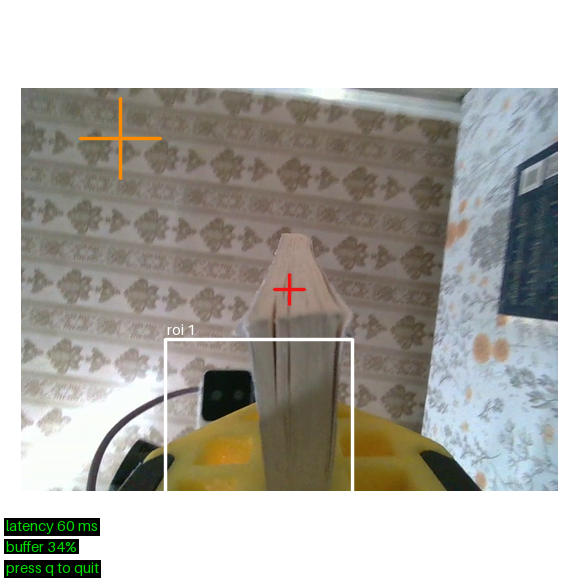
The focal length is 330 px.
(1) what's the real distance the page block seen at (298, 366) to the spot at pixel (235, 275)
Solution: 618 millimetres
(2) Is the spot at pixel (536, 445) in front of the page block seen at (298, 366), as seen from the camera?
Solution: no
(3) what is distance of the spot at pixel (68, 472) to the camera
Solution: 651 millimetres
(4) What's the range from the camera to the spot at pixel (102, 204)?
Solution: 656 millimetres
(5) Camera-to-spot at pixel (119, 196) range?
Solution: 657 millimetres
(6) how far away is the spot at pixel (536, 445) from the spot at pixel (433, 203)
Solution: 473 millimetres
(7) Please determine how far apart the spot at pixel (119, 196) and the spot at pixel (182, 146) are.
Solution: 163 millimetres
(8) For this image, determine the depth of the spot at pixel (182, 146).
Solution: 659 millimetres
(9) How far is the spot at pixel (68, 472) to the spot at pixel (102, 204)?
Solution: 543 millimetres
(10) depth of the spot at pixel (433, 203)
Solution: 661 millimetres
